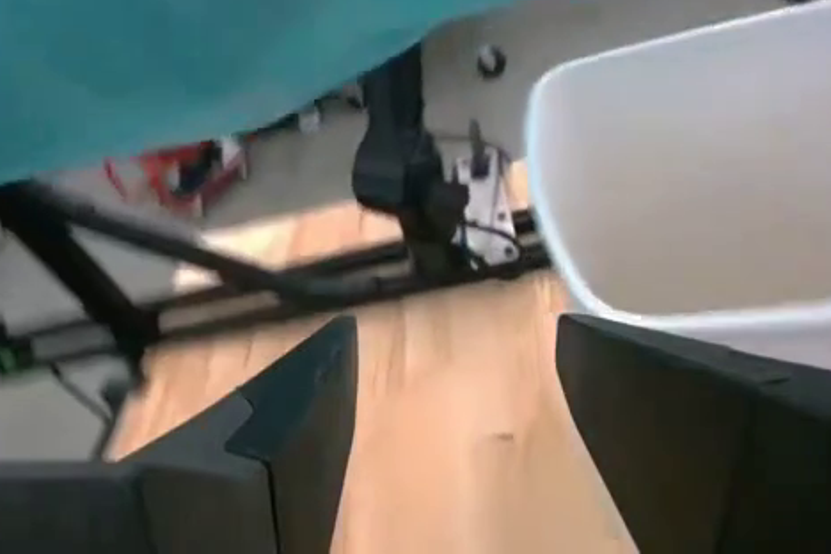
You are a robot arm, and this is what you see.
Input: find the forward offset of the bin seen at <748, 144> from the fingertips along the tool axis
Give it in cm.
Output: 20.7 cm
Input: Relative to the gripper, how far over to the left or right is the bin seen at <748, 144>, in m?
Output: right 0.175 m
